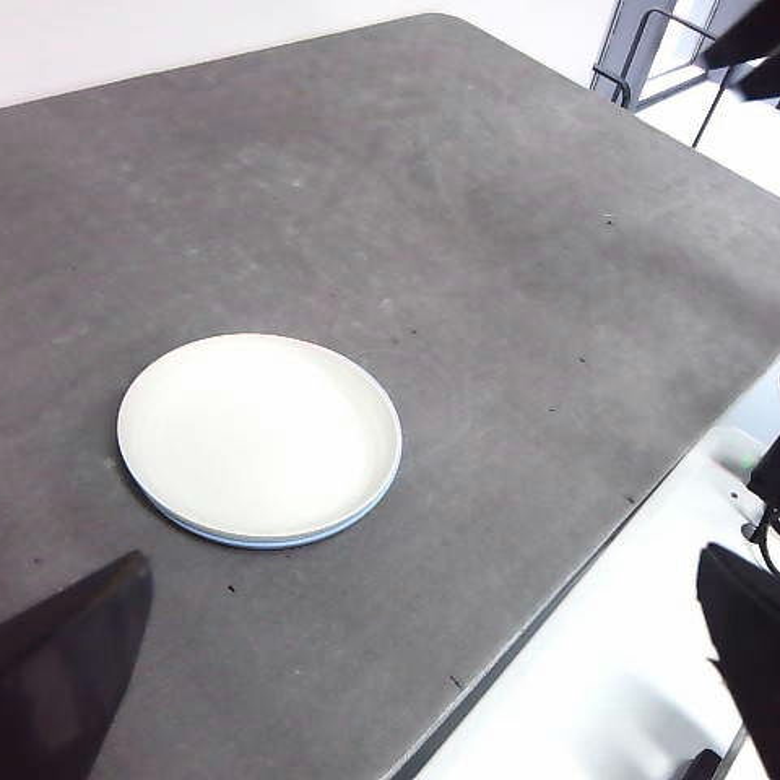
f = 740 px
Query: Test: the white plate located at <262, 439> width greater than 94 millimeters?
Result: Yep
